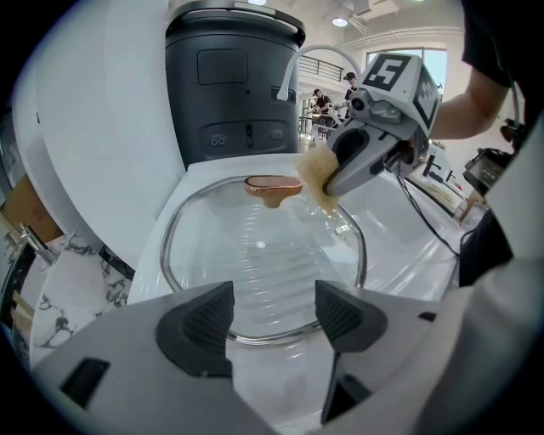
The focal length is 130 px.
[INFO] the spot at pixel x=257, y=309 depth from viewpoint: 12.0 centimeters
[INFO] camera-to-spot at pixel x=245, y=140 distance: 42.8 centimeters
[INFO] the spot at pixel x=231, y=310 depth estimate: 7.9 centimeters
